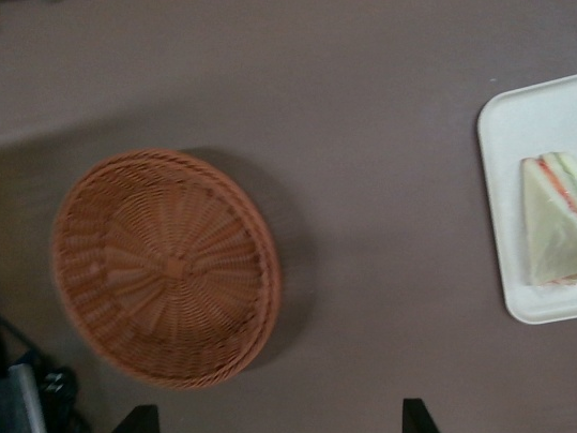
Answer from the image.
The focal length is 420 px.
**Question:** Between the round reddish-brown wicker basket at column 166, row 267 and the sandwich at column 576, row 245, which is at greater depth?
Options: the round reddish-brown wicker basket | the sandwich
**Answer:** the round reddish-brown wicker basket

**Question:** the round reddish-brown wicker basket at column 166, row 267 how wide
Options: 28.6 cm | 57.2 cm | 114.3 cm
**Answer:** 28.6 cm

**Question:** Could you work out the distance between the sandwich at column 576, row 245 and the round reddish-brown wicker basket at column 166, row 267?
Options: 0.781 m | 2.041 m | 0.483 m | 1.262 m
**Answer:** 0.483 m

